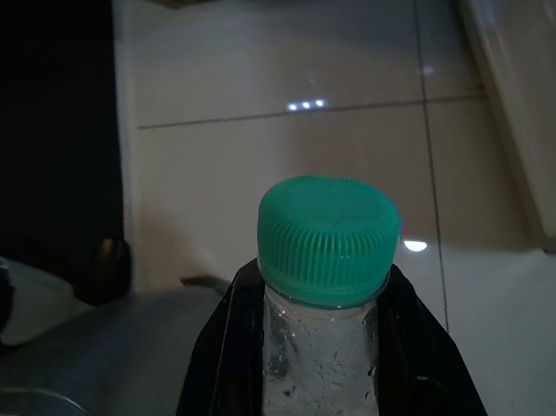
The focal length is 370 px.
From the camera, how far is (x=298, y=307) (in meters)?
0.071

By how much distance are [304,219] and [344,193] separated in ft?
0.039

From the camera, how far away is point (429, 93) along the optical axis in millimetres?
670

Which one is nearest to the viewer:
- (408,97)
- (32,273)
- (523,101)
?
(32,273)

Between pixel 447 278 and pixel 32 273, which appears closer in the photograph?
pixel 32 273

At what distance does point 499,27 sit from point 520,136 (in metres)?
0.171

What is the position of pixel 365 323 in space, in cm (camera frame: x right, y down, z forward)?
(1.8, 2.3, 7.5)

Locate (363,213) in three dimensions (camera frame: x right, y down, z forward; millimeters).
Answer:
(16, 1, 68)

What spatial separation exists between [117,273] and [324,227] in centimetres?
71.0

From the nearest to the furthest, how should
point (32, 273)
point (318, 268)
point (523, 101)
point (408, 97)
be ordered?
point (318, 268)
point (32, 273)
point (523, 101)
point (408, 97)

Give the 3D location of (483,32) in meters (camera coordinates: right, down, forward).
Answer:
(0.329, -0.280, 0.580)

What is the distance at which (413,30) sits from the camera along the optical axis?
0.692 meters

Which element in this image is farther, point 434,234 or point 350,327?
point 434,234

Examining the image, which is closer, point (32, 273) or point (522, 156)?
point (32, 273)

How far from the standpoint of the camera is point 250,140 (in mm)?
706

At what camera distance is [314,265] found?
65 mm

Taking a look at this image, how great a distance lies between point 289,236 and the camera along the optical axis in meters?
0.066

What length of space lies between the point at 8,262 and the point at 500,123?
67.8 centimetres

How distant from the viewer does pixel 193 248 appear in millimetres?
692

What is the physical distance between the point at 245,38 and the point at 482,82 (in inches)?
18.35

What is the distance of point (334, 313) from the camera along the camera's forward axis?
0.235ft

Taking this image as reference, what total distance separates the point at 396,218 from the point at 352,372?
3.5cm

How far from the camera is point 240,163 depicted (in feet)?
2.294
